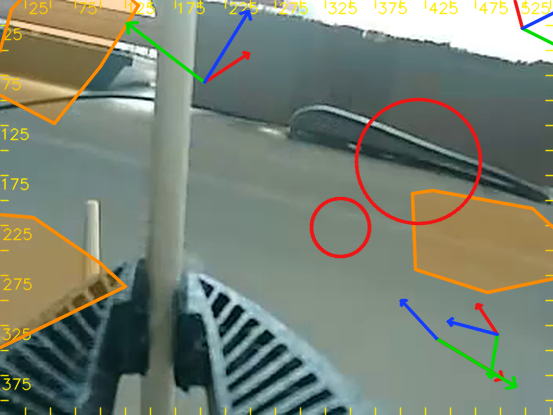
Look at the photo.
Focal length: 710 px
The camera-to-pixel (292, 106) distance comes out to 31.7 centimeters.
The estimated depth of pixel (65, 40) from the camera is 34.0 centimeters.
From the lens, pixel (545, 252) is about 30.6 centimeters away.
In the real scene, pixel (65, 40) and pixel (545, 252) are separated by 24.0 centimeters, point to point.
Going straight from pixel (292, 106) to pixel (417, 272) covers 9.6 centimeters.
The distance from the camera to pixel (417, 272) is 33.7 centimeters.
